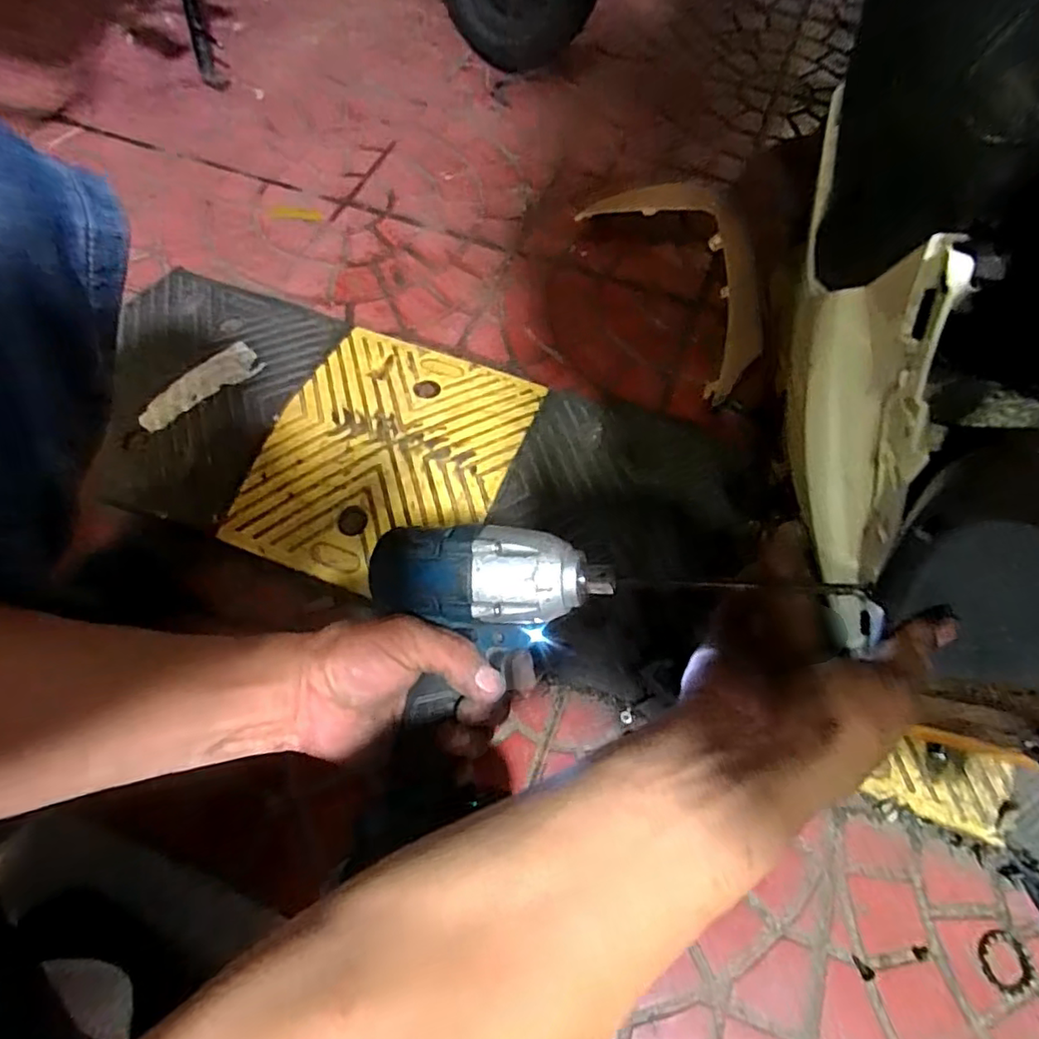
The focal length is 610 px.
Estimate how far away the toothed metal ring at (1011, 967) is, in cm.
47.1
